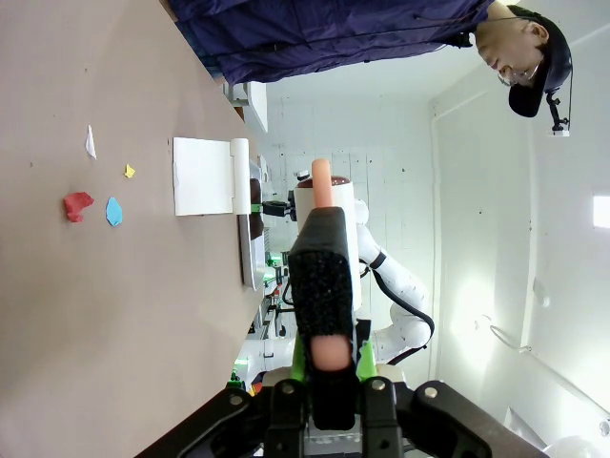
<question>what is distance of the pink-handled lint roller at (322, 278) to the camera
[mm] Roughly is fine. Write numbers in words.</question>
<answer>Eighty-nine millimetres.</answer>
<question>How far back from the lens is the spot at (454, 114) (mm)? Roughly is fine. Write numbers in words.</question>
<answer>Three thousand four hundred seventy-six millimetres.</answer>
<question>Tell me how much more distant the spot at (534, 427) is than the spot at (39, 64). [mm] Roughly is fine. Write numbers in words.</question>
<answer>One thousand seven hundred ninety millimetres.</answer>
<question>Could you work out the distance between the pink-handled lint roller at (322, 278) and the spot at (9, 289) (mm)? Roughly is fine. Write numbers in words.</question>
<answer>One hundred seventy-eight millimetres.</answer>
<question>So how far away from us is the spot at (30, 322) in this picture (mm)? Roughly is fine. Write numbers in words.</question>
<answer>One hundred fifty-five millimetres.</answer>
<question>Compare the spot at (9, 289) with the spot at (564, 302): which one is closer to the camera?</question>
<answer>The spot at (9, 289).</answer>
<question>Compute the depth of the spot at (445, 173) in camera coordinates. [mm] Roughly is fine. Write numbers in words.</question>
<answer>Three thousand eight hundred nineteen millimetres.</answer>
